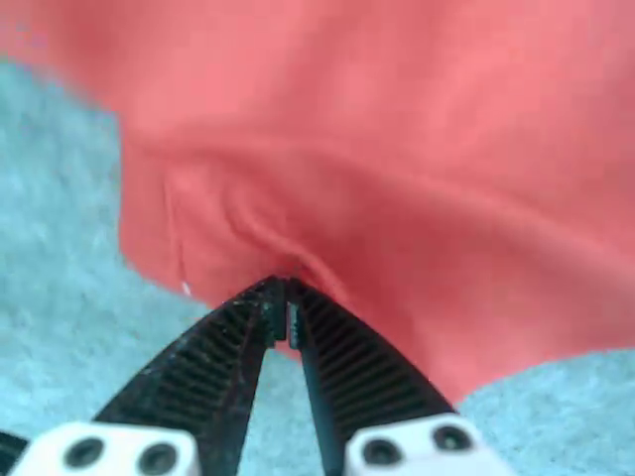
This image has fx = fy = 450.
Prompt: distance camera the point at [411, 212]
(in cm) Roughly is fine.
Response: Its depth is about 11cm.

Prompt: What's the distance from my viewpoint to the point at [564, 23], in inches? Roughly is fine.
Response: I'd estimate 3in.

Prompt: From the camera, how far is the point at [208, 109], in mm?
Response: Roughly 98mm.

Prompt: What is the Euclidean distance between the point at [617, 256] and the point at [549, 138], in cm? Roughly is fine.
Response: ~4cm

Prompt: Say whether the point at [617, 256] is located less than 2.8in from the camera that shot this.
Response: No

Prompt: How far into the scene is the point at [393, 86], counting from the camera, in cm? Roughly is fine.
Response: It's roughly 9cm from the lens.

